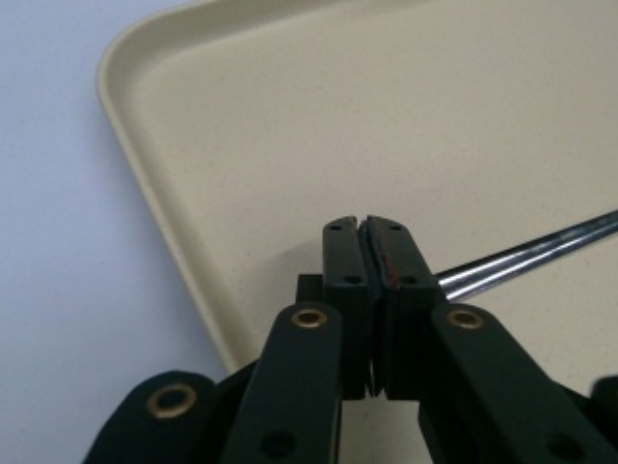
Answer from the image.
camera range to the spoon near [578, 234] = 13.1 centimetres
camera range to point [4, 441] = 10.2 centimetres
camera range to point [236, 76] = 15.7 centimetres
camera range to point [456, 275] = 11.6 centimetres
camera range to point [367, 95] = 15.5 centimetres
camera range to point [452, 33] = 17.4 centimetres
